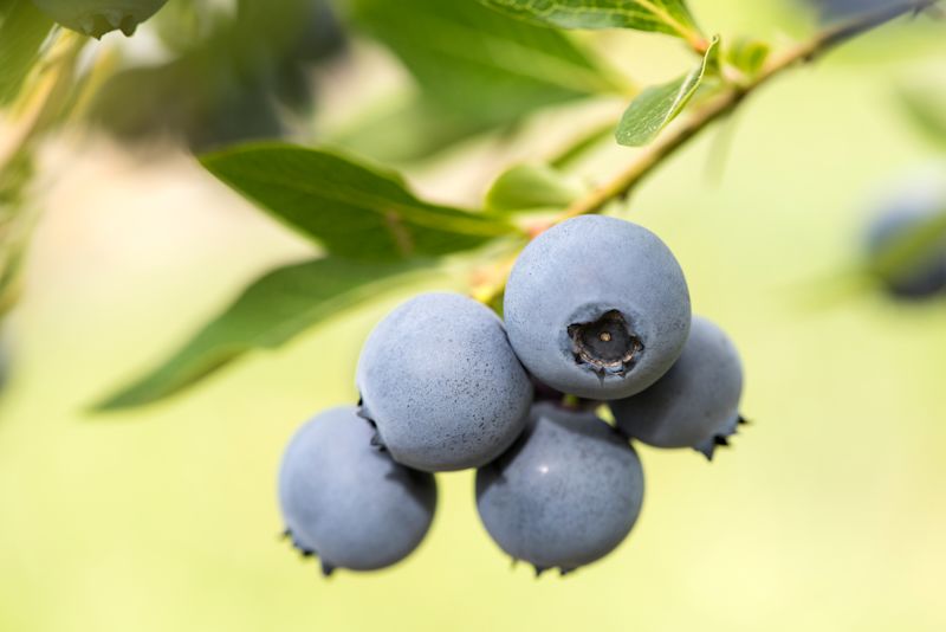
[request] How wide is the blueberry at [596, 308], for grasping purposes, in mm? Number only.
[reply] 14
[request] How much length does the blueberry cluster have, in mm? Number only.
[reply] 39
[request] How far back from the lens is the green leaf at [263, 322], in mm? Number only.
[reply] 156
[request] Where along the depth axis is the blueberry at [596, 308], counting from the camera, in mm? Number only.
[reply] 117
[request] Give me the range from the camera to the blueberry cluster. In mm, please. Number only.
[reply] 125
